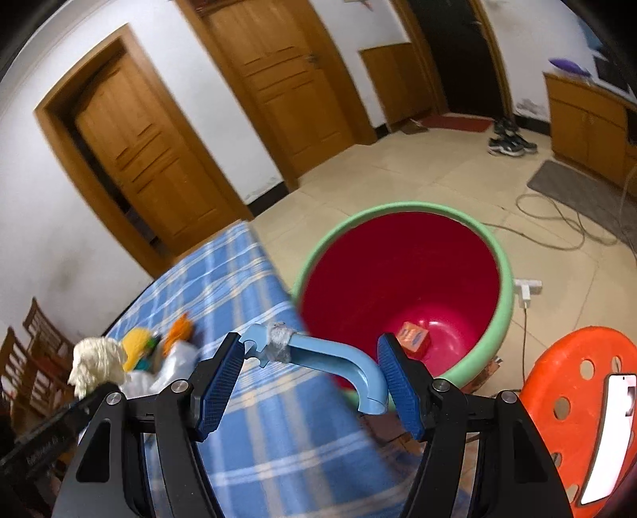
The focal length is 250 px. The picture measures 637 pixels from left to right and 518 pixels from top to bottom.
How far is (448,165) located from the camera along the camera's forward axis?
1.274m

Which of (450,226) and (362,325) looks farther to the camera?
(362,325)

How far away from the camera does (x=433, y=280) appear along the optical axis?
1.158ft

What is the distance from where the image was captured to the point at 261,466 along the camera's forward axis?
142mm

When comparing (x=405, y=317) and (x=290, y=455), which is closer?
(x=290, y=455)

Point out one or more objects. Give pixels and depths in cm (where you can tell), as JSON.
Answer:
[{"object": "orange stool", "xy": [577, 398]}, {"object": "phone", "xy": [609, 434]}, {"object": "orange box", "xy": [414, 338], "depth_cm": 38.3}, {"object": "power strip", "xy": [528, 289]}]

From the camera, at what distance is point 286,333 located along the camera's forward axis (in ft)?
0.387

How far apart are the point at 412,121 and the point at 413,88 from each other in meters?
0.418

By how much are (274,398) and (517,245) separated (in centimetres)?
101.1

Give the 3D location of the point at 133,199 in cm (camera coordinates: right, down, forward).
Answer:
(-161.0, -65.3, 170.3)

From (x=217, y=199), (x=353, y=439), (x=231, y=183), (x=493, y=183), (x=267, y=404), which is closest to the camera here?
(x=353, y=439)

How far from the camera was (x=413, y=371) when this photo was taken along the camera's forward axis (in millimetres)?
83

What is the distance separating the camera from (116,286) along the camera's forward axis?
157.5cm

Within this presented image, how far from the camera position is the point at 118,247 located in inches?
57.46

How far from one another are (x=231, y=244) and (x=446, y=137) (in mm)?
1959

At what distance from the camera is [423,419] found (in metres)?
0.062

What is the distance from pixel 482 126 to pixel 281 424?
2448 mm

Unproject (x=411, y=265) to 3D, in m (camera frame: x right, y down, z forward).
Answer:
(0.147, -0.011, 0.348)
